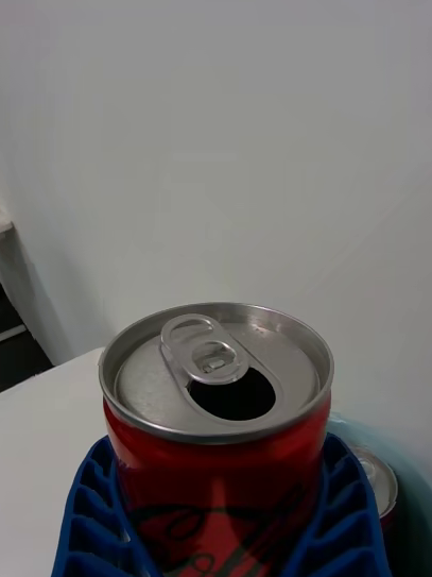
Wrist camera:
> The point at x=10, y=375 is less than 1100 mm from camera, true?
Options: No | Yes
No
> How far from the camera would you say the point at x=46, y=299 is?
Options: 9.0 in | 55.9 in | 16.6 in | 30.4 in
55.9 in
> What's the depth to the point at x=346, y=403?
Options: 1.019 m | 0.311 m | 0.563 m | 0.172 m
0.311 m
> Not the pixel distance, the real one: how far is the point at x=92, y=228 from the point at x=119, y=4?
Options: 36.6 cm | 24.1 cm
36.6 cm
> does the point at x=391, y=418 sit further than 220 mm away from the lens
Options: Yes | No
Yes
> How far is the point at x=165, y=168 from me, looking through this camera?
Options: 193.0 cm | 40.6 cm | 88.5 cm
40.6 cm
